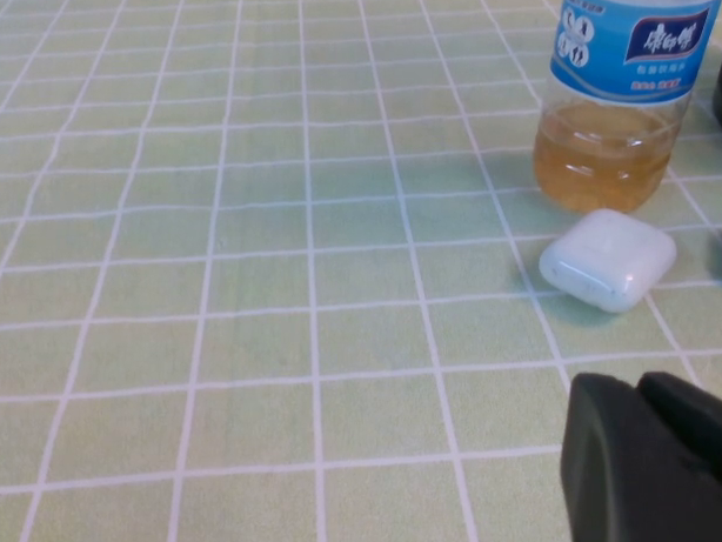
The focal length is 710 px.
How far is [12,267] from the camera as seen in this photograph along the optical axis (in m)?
0.336

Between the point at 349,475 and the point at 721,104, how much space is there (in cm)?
31.4

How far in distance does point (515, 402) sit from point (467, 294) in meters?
0.061

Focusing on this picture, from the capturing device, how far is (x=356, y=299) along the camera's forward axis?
314mm

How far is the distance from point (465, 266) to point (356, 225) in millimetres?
60

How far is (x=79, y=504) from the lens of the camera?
0.790 feet

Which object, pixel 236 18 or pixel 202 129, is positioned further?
pixel 236 18

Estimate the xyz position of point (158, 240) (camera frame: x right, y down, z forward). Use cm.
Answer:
(-10.0, -1.5, 34.9)

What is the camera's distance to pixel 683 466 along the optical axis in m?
0.076

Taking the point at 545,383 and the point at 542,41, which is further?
the point at 542,41

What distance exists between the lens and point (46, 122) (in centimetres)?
44.0

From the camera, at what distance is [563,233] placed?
344 millimetres

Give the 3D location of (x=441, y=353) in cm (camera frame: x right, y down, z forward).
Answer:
(3.3, 3.3, 28.8)

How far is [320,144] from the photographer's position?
412 mm

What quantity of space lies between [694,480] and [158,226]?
0.320 m

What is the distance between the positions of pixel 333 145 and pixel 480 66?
0.135 meters

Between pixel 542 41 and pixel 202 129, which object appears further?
pixel 542 41

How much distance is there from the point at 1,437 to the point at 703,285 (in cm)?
29.2

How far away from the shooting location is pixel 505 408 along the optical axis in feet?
0.875

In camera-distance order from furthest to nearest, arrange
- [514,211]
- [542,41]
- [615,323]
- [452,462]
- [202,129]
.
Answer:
[542,41] → [202,129] → [514,211] → [615,323] → [452,462]

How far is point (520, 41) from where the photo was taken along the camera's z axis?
50.7 cm

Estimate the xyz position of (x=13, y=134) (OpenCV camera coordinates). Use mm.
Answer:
(-209, -82, 430)

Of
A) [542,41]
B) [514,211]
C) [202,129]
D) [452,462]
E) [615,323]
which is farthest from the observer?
[542,41]
